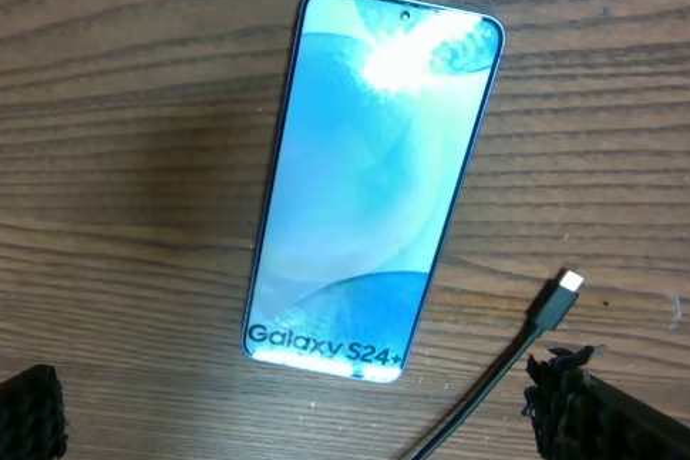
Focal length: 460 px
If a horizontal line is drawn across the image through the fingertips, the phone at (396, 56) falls above it.
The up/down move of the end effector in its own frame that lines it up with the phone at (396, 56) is 2 inches up.
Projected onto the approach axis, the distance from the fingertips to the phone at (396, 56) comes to 4 inches.
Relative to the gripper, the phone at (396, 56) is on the right.
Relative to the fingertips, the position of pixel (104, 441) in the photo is lower.
